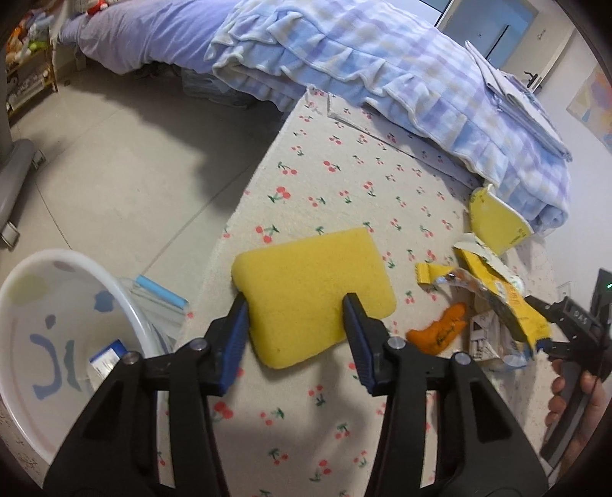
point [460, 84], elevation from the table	0.12 meters
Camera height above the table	0.14 meters
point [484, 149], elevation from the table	0.08 meters
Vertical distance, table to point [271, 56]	0.02 meters
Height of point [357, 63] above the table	0.06 meters
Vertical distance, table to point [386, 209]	0.00 meters
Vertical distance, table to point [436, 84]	0.10 meters
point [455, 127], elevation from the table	0.07 meters
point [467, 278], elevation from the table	0.03 meters
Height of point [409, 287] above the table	0.00 meters
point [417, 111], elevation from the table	0.06 meters
